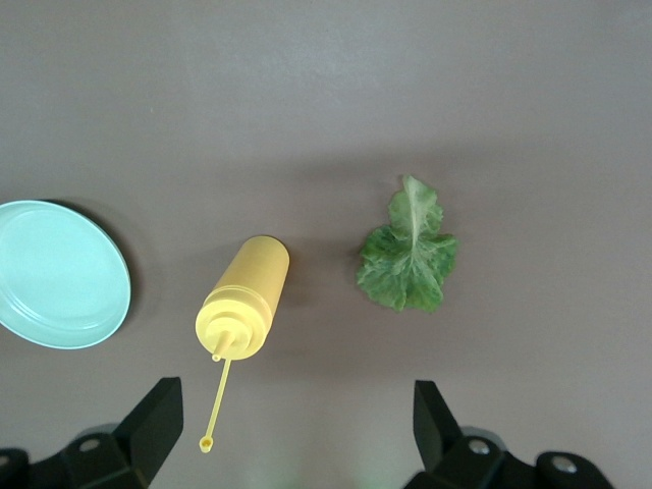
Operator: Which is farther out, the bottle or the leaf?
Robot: The leaf is further.
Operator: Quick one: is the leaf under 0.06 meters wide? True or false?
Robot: false
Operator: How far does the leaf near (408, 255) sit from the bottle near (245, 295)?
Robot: About 0.208 meters, straight-line.
